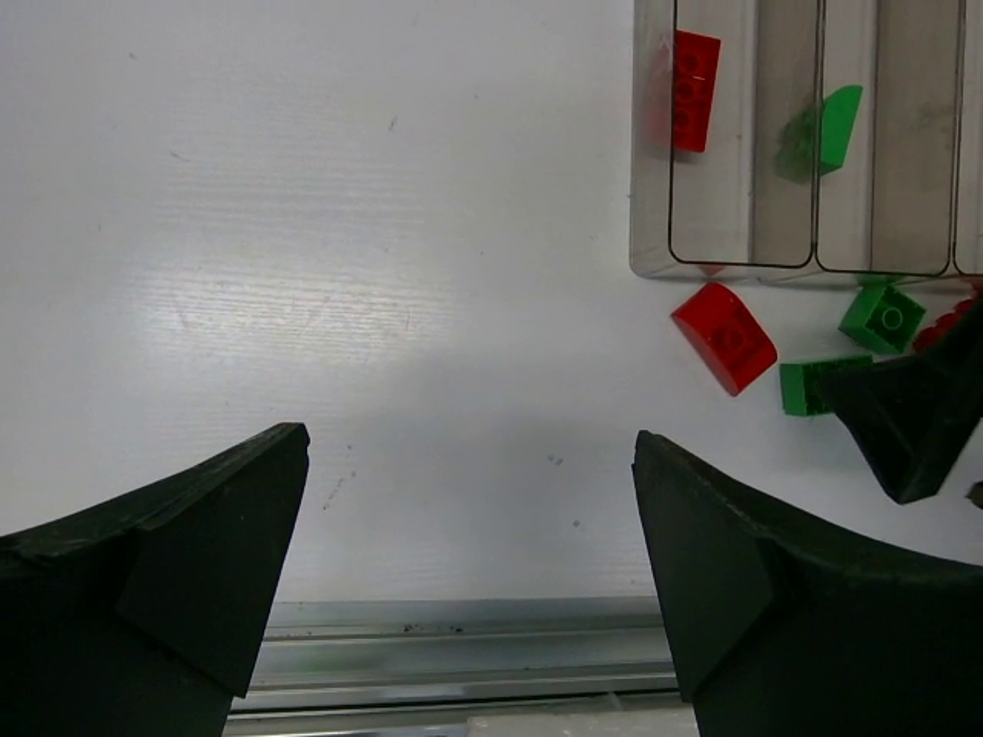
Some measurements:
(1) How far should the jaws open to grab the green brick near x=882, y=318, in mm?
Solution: ~39 mm.
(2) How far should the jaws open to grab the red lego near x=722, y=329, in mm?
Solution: ~35 mm.
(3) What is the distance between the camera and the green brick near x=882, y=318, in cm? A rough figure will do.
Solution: ~35 cm.
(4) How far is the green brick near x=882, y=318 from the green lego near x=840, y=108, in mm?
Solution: ~123 mm.
